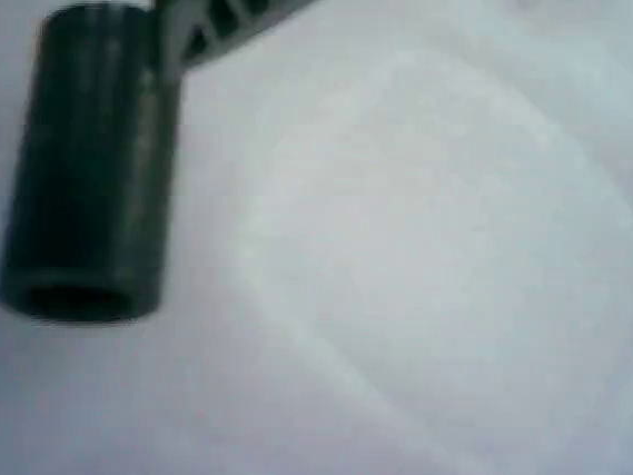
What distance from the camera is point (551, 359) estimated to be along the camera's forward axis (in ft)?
0.602

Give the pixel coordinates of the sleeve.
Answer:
(87, 166)

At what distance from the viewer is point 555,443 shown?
0.195 m

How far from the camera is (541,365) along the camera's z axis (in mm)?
185

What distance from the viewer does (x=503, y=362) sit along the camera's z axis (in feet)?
0.611

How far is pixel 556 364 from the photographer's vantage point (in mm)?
184
